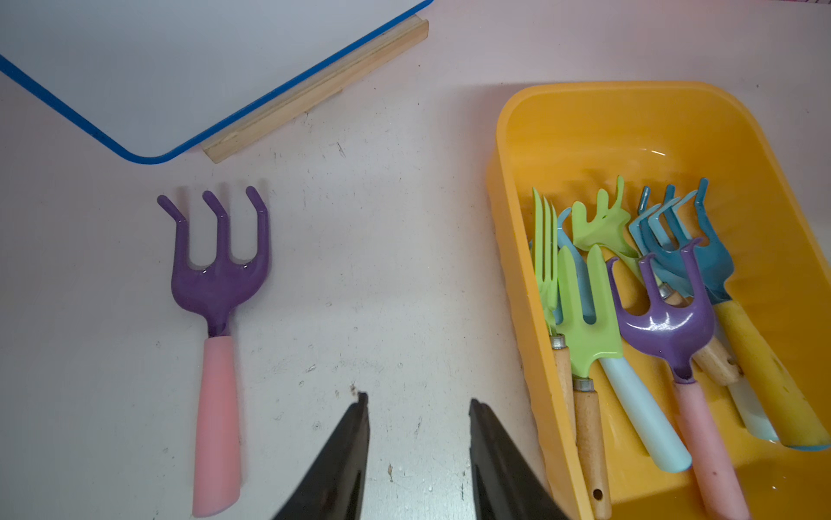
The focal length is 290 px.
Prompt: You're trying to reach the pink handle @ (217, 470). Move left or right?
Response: My answer: left.

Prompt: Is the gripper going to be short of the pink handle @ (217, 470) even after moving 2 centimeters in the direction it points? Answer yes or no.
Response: yes

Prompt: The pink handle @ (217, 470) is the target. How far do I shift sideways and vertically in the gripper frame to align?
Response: Go 12.8 centimeters to the left and 11.1 centimeters down.

